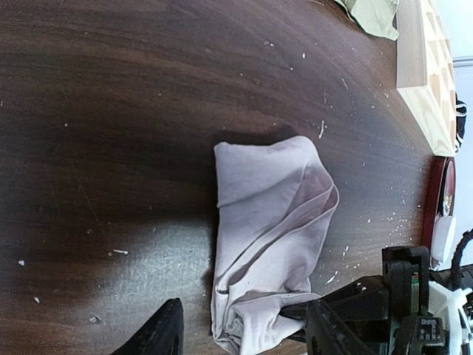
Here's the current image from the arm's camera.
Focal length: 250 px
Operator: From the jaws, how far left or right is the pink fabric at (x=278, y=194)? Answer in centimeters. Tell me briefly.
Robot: I'd say 2.2 cm right.
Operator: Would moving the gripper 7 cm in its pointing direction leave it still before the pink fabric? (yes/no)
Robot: Yes.
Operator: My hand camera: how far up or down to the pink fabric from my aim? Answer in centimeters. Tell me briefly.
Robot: Roughly 0.9 cm up.
